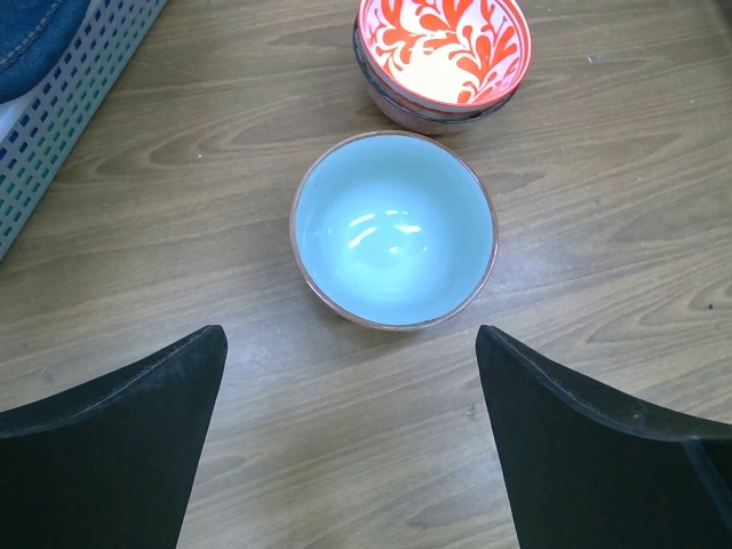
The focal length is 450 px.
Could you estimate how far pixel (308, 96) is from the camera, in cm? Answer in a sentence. That's 33.7 centimetres.
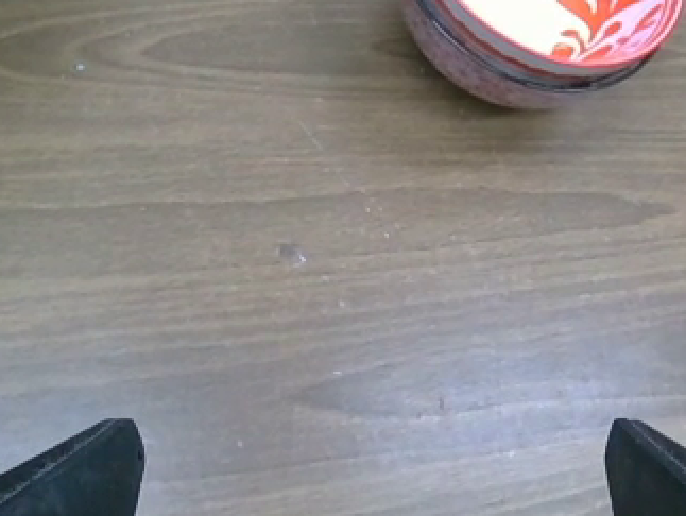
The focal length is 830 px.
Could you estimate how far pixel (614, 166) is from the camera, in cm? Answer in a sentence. That's 37.3 centimetres.
